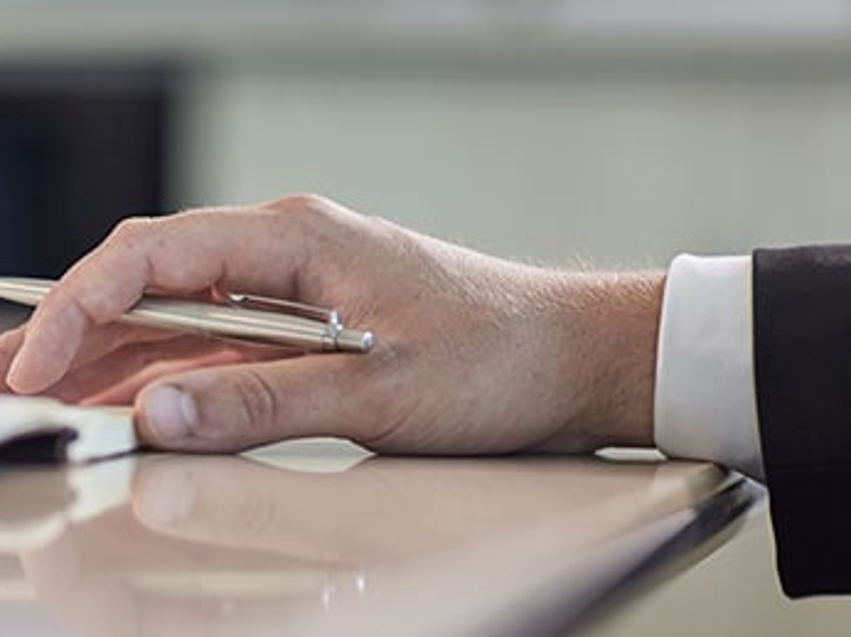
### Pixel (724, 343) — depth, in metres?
The depth is 1.052 metres.

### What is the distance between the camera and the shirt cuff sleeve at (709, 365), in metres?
That's 1.054 metres.

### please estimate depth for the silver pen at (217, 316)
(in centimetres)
Roughly 103.7 centimetres.

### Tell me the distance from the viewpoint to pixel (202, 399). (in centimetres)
It's 101.4 centimetres away.

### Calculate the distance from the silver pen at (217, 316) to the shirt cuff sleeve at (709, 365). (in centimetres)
My estimate is 14.2 centimetres.

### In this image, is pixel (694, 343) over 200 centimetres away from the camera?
Nope.

